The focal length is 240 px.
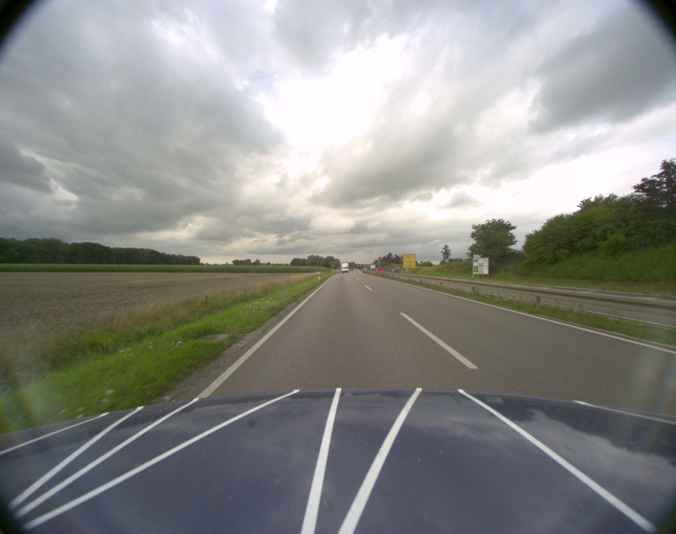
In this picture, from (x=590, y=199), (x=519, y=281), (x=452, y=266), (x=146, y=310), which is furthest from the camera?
(x=452, y=266)

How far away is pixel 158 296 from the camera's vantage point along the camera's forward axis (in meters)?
11.4

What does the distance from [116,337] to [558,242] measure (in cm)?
4094

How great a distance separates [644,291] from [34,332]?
108 ft

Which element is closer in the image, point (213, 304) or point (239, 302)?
point (213, 304)

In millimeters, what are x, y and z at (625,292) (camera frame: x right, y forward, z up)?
(20902, 17342, -1650)

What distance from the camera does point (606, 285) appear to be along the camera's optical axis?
21378 mm

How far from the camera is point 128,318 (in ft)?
23.1

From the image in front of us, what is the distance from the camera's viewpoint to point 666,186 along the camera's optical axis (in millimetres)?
21183

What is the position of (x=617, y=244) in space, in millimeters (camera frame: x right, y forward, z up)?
(27663, 23576, 2507)

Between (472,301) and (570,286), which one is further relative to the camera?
(570,286)

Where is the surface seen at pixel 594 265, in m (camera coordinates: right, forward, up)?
(26.22, 24.36, 0.45)

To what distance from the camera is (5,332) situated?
536 centimetres

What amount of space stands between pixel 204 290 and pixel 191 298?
137 inches

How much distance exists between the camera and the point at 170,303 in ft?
32.1

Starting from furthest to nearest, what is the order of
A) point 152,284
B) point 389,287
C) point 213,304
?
point 152,284 > point 389,287 > point 213,304

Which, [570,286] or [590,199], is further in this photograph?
[590,199]

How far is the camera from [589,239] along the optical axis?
2685 centimetres

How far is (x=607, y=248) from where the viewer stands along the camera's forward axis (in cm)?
2434

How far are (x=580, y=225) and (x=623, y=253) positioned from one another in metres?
5.83

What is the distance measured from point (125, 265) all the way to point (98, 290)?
62335mm

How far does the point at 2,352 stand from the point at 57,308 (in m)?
6.17

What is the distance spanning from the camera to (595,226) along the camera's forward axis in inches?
1049
